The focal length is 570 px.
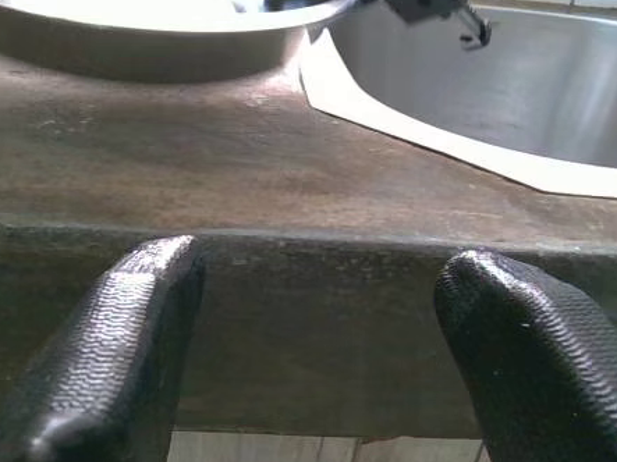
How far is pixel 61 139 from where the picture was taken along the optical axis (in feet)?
0.600

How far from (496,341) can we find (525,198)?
109 millimetres

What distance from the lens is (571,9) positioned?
0.649m

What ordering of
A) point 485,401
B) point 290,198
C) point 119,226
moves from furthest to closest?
point 290,198, point 119,226, point 485,401

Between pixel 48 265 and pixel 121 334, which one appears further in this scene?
pixel 48 265

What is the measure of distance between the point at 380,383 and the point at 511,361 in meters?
0.103

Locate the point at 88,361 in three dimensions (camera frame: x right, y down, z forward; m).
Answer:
(-0.024, 0.014, 0.062)

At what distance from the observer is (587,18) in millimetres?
619

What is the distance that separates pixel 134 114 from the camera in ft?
0.683

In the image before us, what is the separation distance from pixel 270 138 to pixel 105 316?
0.142 meters

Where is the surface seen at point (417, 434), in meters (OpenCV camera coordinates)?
(0.036, 0.068, 0.194)

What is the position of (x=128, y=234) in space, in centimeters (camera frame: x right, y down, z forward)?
(-4.6, 0.1, 14.3)

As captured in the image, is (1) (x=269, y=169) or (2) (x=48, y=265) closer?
(2) (x=48, y=265)

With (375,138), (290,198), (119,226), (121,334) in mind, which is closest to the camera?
(121,334)

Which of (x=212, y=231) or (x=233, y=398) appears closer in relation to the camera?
(x=212, y=231)

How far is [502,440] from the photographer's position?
0.266ft

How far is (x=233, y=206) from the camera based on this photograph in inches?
6.23

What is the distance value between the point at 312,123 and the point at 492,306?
0.483ft

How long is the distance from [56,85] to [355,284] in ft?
0.498

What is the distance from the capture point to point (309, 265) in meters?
0.152

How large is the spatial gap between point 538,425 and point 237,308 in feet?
0.322

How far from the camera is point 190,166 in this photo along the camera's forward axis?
0.582 feet

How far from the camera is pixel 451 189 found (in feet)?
0.596
